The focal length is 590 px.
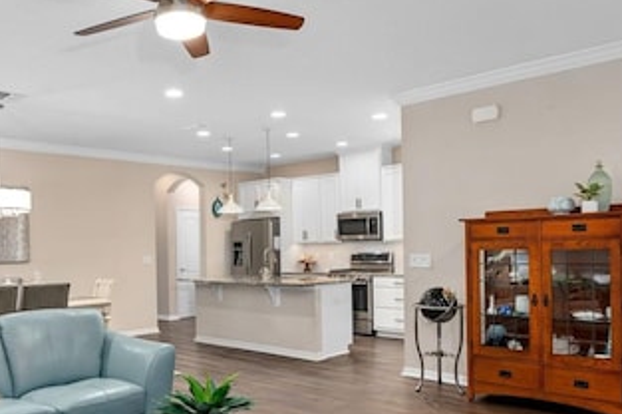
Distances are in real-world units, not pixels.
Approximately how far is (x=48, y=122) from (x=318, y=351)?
12.6 feet

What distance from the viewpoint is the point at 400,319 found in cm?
783

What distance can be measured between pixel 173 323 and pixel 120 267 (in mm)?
1912

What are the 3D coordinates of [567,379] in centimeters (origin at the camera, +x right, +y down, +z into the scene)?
(177, 123, 431)

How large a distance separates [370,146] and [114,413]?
5969mm

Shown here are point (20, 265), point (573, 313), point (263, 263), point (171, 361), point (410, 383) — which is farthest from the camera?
point (263, 263)

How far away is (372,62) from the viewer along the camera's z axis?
184 inches

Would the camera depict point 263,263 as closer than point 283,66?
No

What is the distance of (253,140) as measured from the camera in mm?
7719

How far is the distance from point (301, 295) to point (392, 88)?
242 cm

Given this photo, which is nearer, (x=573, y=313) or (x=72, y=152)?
(x=573, y=313)

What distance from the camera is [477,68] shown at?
4.92 m

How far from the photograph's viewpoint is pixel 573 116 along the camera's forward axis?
475 cm

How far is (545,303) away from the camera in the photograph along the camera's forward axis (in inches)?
175

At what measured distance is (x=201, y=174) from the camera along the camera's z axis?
9.39m

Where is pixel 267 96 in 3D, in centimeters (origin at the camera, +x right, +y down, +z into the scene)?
(-44, -101, 554)

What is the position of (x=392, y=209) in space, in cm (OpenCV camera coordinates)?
(107, 7, 827)

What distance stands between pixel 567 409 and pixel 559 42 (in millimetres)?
2651

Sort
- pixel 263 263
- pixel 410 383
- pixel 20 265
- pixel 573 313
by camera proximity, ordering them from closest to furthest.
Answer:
pixel 573 313 < pixel 410 383 < pixel 20 265 < pixel 263 263

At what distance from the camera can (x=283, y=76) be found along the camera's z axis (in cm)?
494

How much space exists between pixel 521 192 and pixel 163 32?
3.26 meters

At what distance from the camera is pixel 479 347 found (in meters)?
4.72

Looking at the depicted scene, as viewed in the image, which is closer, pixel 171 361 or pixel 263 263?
pixel 171 361
